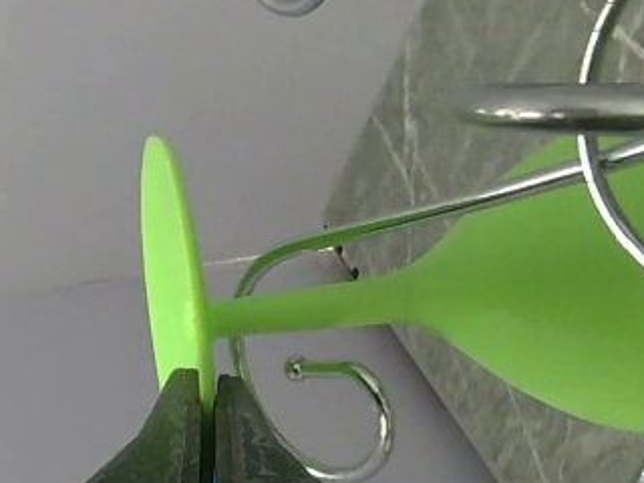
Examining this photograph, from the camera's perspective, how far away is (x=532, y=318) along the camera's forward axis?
0.531 feet

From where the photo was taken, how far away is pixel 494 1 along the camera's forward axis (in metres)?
0.552

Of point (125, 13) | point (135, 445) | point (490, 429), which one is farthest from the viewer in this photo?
point (490, 429)

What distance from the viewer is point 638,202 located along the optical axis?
0.539 ft

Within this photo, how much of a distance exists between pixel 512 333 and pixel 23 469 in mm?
416

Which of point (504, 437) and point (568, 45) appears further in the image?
point (504, 437)

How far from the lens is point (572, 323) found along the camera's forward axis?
162 mm

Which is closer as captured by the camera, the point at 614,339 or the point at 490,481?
the point at 614,339

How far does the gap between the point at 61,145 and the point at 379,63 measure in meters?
0.255

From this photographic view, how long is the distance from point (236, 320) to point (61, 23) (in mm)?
376

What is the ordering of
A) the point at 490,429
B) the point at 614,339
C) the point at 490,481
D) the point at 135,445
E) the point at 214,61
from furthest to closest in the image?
the point at 490,481 → the point at 490,429 → the point at 214,61 → the point at 614,339 → the point at 135,445

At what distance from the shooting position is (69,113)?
1.670 feet

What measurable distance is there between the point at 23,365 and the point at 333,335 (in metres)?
0.264

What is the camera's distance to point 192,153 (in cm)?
59.4

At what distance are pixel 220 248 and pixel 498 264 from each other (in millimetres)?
541

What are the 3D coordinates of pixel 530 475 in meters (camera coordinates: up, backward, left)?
(-0.163, -0.559, -0.143)

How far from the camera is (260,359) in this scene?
2.079 feet

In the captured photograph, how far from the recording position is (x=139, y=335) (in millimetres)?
605

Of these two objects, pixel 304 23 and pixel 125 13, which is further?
pixel 304 23

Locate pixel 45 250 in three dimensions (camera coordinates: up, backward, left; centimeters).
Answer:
(-0.7, -57.8, 21.0)

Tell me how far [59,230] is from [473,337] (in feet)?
1.531

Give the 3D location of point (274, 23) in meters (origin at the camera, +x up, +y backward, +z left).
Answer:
(0.149, -0.549, 0.034)

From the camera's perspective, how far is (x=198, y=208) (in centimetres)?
63.8
